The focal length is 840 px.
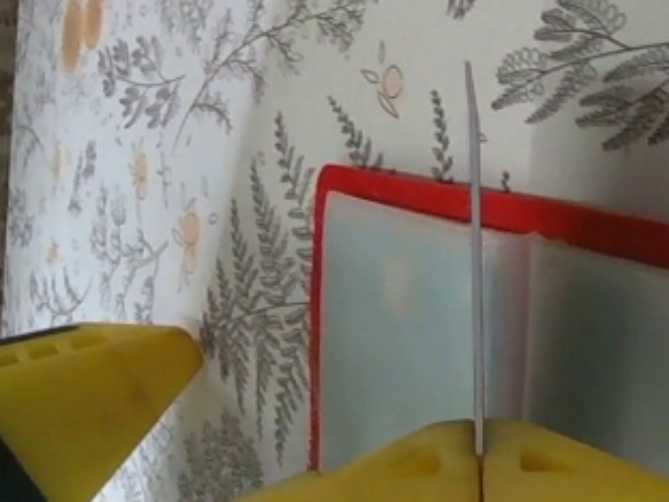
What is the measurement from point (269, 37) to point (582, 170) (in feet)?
0.42

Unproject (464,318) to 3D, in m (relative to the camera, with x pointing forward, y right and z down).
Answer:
(0.145, 0.023, 0.012)

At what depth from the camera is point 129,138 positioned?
0.35 metres

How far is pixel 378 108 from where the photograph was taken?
0.19 metres

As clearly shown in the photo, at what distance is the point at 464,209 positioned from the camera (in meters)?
0.15

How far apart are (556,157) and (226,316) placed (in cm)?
14.8

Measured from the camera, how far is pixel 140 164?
0.34 metres

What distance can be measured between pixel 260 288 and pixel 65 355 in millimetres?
61

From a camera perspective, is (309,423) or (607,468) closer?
(607,468)

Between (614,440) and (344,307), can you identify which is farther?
(344,307)

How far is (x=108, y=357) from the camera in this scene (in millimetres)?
262

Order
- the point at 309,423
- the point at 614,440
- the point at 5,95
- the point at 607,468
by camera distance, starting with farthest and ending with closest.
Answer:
the point at 5,95
the point at 309,423
the point at 614,440
the point at 607,468

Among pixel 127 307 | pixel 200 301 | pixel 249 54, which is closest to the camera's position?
pixel 249 54

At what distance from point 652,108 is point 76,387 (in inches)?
7.67

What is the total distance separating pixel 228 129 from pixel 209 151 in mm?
17

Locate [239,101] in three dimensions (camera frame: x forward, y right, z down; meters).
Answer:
(0.255, -0.028, -0.045)

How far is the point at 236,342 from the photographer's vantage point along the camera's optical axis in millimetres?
258

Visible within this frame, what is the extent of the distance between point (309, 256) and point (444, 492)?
5.62 inches

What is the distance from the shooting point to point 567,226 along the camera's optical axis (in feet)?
0.43

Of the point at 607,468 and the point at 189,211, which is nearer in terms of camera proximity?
the point at 607,468

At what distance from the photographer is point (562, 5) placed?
136 mm

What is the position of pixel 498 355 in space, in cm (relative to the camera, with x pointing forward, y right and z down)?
(14.1, 2.8, 1.7)

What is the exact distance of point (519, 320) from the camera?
138mm
